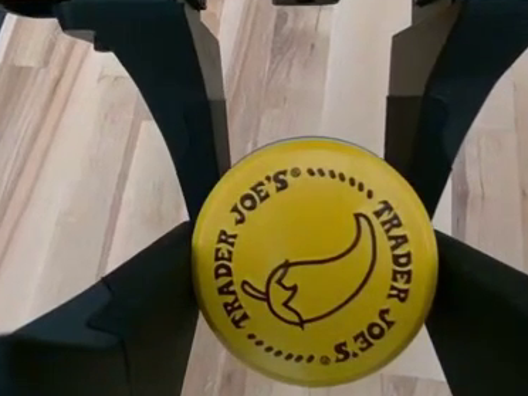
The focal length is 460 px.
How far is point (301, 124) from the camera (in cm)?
33.1
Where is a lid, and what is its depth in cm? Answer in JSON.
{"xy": [317, 263], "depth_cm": 8.7}
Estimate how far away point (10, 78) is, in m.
0.364
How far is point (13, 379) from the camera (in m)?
0.037
